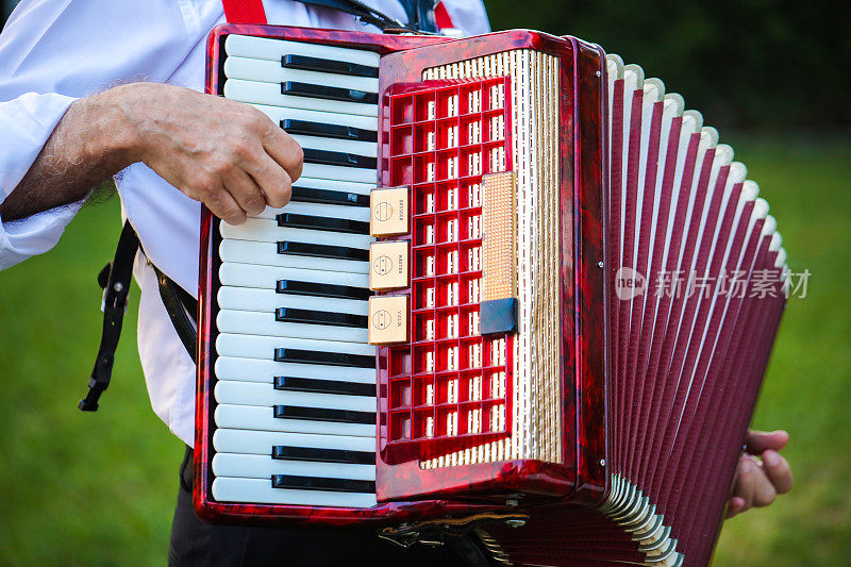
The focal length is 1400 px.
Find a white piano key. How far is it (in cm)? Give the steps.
Location: (283, 494)
Edges: (213, 487), (374, 502)
Span in the image = √((374 - 213)² + (502 - 487)²) = 162 px
Real span ≈ 12.5 cm
Distance from the camera = focal length · real span / span in the image = 1400 · 12.5 / 162 = 108.0 cm
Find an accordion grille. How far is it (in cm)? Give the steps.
Location: (530, 256)
Edges: (523, 49), (530, 457)
Span in the image = √((530 - 523)² + (457 - 49)²) = 408 px
Real span ≈ 31.2 cm
Distance from the camera = focal length · real span / span in the image = 1400 · 31.2 / 408 = 107.1 cm
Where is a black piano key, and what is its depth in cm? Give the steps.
Location: (322, 484)
Edges: (272, 481), (374, 487)
Span in the image = √((374 - 272)² + (487 - 481)²) = 102 px
Real span ≈ 7.9 cm
Distance from the camera = focal length · real span / span in the image = 1400 · 7.9 / 102 = 108.4 cm
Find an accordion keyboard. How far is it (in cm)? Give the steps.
Location: (299, 290)
Edges: (289, 501), (312, 45)
Span in the image = √((312 - 289)² + (501 - 45)²) = 457 px
Real span ≈ 35.9 cm
Distance from the camera = focal length · real span / span in the image = 1400 · 35.9 / 457 = 110.0 cm
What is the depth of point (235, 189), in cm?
107.0
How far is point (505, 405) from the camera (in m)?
1.046
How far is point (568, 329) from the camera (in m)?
1.073
